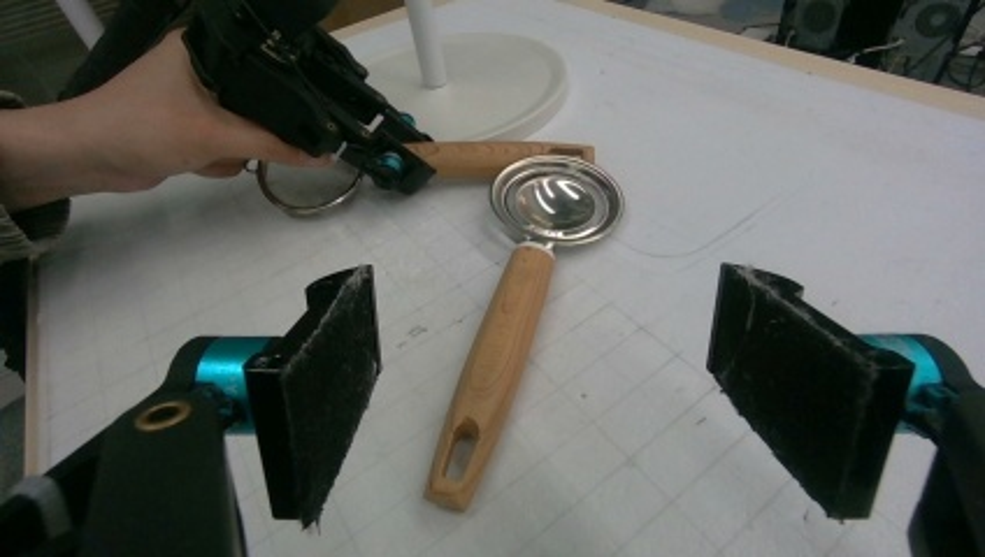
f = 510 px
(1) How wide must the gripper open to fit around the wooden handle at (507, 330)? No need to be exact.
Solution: Width-wise, the wooden handle at (507, 330) comes in at 2 centimeters.
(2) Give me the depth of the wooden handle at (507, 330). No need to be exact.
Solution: Seen from the camera, the wooden handle at (507, 330) lies at a depth of 20 centimeters.
